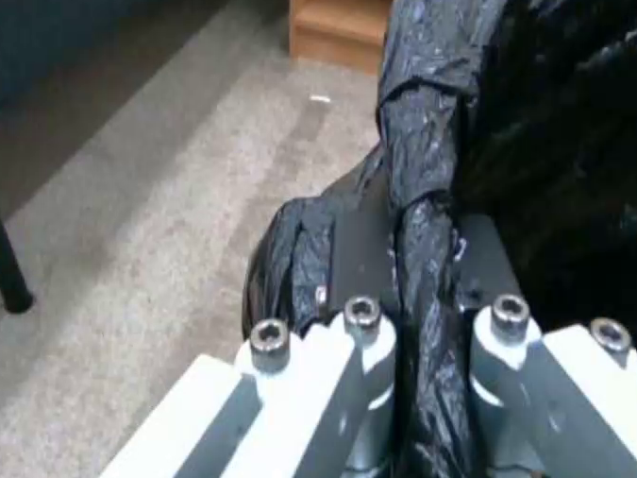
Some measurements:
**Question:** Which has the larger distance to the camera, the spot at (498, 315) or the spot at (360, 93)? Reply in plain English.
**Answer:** The spot at (360, 93).

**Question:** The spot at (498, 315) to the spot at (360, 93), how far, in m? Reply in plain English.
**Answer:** 0.866m

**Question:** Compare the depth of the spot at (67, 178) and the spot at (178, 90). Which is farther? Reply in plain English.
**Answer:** That's the spot at (178, 90).

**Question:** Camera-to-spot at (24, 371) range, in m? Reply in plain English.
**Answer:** 0.534m or so.

